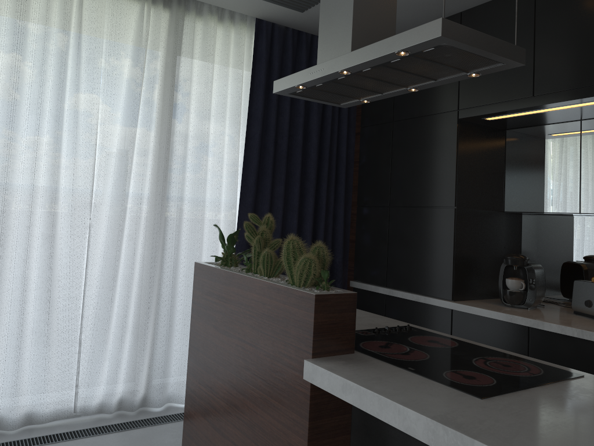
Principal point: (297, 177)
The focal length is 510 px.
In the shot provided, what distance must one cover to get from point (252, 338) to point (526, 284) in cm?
183

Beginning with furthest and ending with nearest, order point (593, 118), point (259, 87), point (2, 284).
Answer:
point (259, 87) > point (593, 118) > point (2, 284)

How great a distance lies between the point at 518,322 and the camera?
105 inches

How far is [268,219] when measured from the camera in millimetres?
2210

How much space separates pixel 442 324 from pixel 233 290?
1.56 meters

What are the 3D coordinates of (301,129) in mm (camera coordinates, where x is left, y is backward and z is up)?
(-35, -3668, 343)

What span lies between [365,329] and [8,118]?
6.98 ft

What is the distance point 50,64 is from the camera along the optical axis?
289 centimetres

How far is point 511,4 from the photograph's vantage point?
2904 mm

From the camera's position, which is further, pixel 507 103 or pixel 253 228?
pixel 507 103

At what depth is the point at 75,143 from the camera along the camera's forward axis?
9.54ft

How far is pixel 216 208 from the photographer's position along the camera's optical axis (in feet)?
11.1

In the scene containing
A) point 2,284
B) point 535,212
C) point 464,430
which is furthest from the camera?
point 535,212

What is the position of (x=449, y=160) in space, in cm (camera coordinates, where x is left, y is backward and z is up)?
(-95, -318, 10)

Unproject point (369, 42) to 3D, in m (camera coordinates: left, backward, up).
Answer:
(-0.31, -2.21, 0.58)

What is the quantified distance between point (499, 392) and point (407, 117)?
236 centimetres

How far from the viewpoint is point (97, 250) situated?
9.79 ft

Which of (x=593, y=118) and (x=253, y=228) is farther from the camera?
(x=593, y=118)

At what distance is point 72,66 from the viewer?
294 centimetres

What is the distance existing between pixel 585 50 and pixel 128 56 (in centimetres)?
254

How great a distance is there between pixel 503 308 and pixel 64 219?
2542 millimetres

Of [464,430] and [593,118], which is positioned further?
[593,118]

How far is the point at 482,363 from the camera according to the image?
169 centimetres
